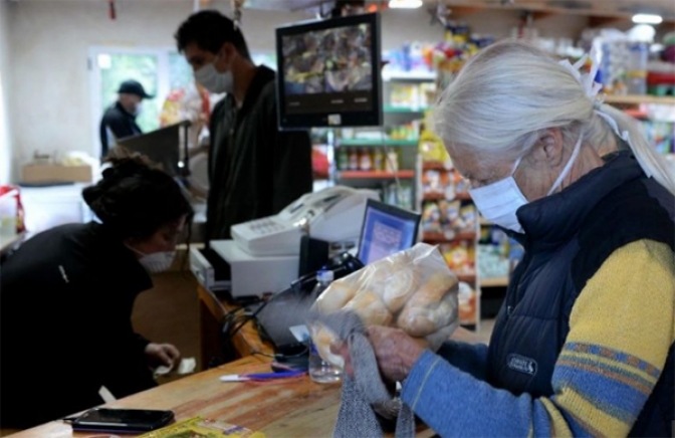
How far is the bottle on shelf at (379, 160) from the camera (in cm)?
561.3
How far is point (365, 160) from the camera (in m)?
5.574
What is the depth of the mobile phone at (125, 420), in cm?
144.6
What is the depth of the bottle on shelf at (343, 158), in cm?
554.3
